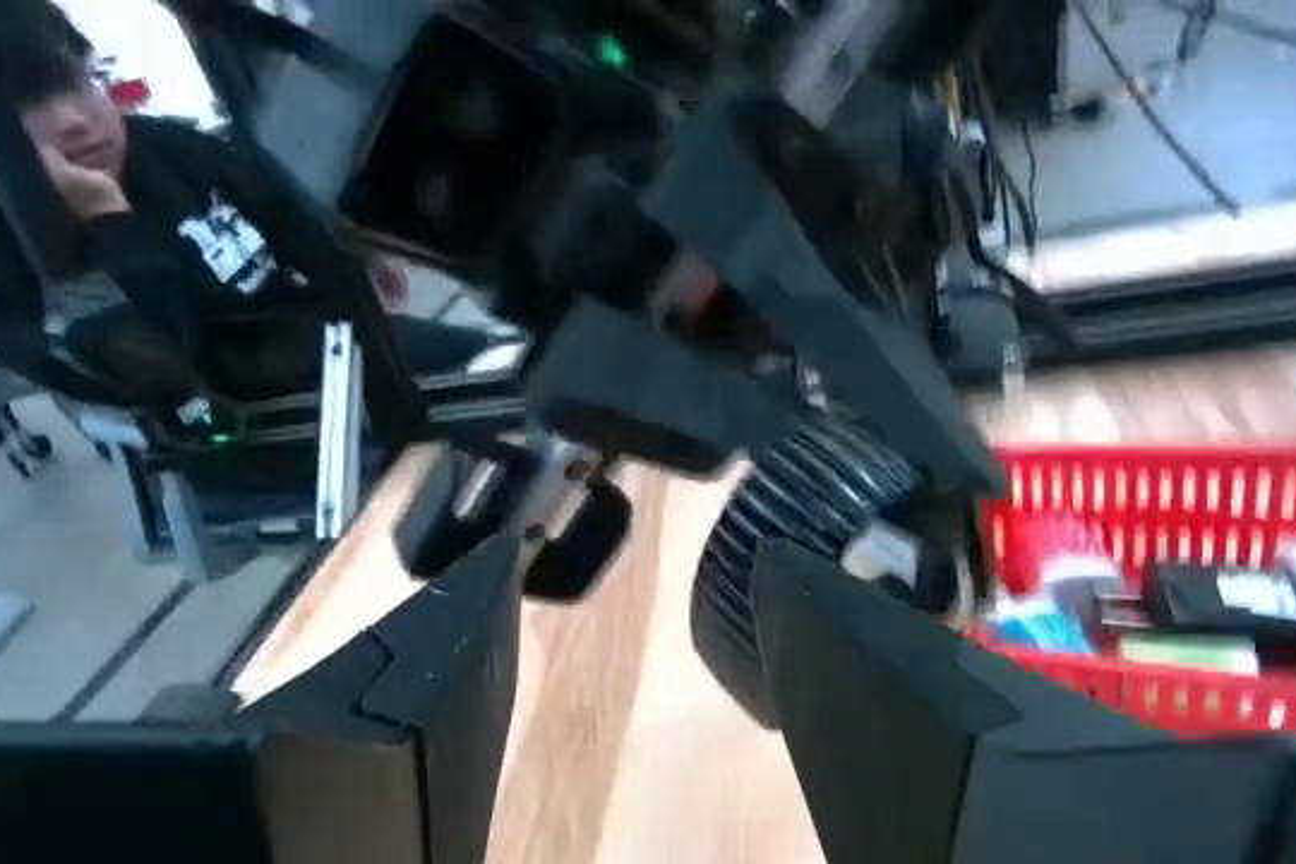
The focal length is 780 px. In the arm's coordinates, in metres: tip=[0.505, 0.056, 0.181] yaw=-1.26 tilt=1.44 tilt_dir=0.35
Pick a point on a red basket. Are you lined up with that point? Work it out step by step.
Red basket: pixel (1201, 505)
Spot straight below the gripper: below the picture
Gap right in the picture ≈ 0.193 m
Gap up in the picture ≈ 0.156 m
Picture right, in the arm's axes = (cos(yaw), sin(yaw)) = (cos(-1.26), sin(-1.26)) = (0.306, -0.952)
Picture up, in the arm's axes = (-sin(yaw), cos(yaw)) = (0.952, 0.306)
Move = gap right · picture right + gap up · picture up = 0.193 · (0.306, -0.952) + 0.156 · (0.952, 0.306) = (0.208, -0.136) m
New position = tip + move = (0.505, 0.056) + (0.208, -0.136) = (0.713, -0.080) m
Length of the move = √(0.208² + (-0.136)²) = 0.249 m
Lined up (within 0.02 m)? 0.249 ≥ 0.02, so no
